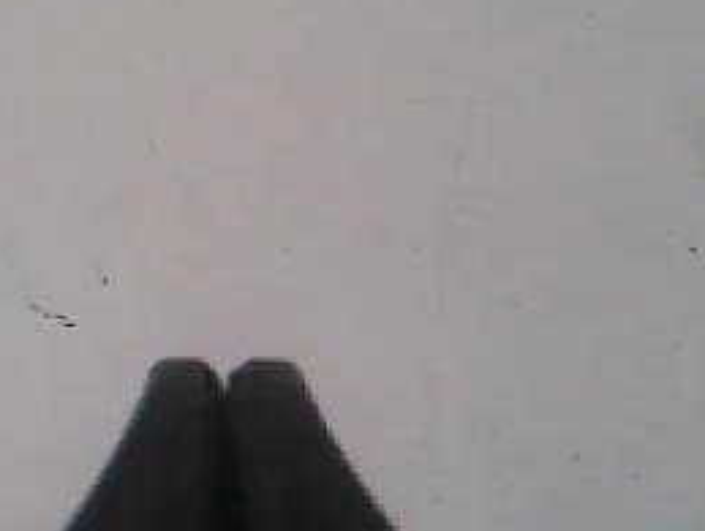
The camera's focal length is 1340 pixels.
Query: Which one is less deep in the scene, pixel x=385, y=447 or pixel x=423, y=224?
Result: pixel x=385, y=447
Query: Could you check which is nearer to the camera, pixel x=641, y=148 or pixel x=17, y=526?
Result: pixel x=17, y=526
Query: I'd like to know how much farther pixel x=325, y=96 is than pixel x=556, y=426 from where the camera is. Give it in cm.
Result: 8.2
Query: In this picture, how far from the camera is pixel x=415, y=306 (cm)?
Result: 33.2
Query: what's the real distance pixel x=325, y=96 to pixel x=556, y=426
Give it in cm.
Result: 12.8
